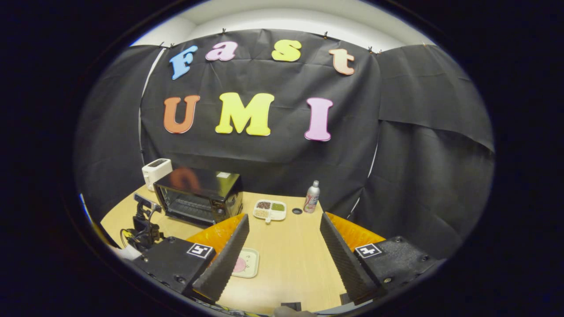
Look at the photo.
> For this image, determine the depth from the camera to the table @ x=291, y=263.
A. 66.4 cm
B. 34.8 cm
B
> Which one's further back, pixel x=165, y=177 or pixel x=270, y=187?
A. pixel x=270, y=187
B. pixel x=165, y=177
A
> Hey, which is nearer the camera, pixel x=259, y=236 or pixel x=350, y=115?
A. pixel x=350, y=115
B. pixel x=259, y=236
B
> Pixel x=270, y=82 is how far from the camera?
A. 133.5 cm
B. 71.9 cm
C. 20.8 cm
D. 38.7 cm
B
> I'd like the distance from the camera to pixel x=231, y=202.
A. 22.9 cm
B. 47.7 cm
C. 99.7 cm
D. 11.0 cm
B
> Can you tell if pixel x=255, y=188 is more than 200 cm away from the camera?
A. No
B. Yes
A
